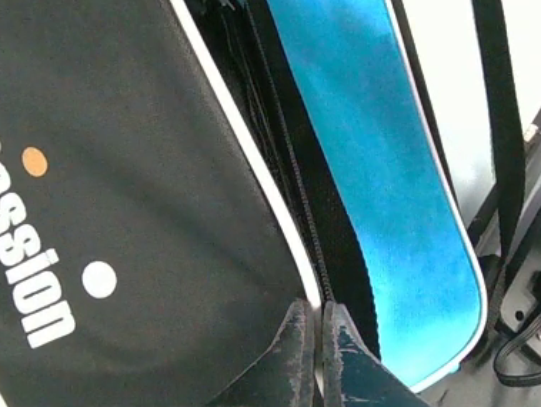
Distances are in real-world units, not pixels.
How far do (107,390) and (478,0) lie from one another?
29.7 cm

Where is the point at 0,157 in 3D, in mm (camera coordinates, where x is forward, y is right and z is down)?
(181, -83, -14)

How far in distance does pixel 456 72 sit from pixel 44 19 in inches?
8.97

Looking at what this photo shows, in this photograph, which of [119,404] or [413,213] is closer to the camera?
[119,404]

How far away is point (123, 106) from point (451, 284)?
17.8 cm

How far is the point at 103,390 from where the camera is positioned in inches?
6.88

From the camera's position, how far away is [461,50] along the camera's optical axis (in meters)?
0.321

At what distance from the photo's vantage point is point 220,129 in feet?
0.487

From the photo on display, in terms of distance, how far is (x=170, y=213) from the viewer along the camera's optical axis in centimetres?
15.9

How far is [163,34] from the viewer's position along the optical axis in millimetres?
152

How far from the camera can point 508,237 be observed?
11.82 inches

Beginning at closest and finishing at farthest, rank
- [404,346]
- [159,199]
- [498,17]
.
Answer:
[159,199], [404,346], [498,17]

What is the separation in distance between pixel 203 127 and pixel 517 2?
282mm

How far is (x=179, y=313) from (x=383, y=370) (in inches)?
3.25

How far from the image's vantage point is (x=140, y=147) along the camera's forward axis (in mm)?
161

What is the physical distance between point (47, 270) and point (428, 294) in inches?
6.63

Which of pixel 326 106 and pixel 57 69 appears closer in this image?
pixel 57 69

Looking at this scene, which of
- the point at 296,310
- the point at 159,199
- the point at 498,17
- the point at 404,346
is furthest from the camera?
the point at 498,17

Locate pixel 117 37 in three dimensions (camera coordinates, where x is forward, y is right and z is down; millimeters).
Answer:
(158, -41, -45)

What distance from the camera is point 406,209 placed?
26.8 centimetres

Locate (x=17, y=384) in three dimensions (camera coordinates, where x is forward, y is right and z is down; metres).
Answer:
(0.187, -0.084, 0.060)

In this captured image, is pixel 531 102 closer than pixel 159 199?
No

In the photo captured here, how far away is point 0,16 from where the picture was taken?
173 mm
